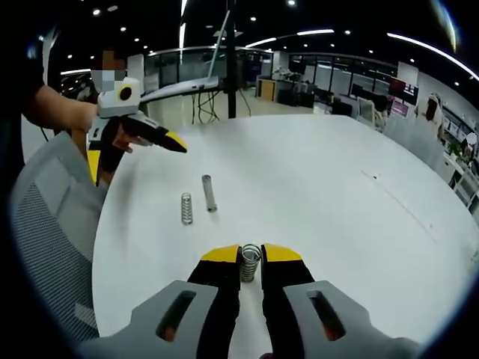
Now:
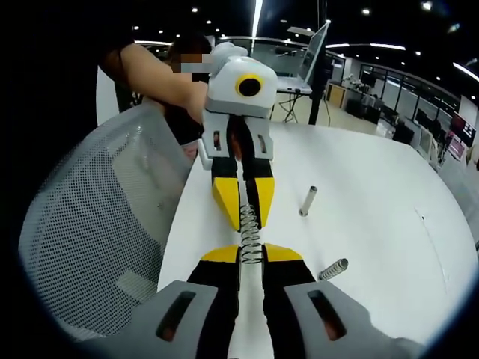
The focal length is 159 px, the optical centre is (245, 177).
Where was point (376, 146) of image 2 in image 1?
[304, 123]
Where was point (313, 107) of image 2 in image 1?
[229, 101]
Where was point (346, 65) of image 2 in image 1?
[274, 59]
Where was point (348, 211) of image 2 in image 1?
[270, 191]
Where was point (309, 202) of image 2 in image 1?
[211, 195]
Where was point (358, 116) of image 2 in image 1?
[292, 104]
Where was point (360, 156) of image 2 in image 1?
[284, 135]
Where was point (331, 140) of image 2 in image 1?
[250, 127]
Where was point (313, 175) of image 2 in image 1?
[226, 165]
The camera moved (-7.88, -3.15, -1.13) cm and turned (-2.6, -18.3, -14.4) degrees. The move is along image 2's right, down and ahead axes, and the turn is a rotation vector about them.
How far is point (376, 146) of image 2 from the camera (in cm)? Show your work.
Match in image 1: (304, 123)
Lens distortion: too large to triangulate
Estimated depth: about 49.3 cm
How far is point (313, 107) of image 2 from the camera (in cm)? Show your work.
Match in image 1: (229, 101)
Lens distortion: too large to triangulate
Estimated depth: about 61.0 cm
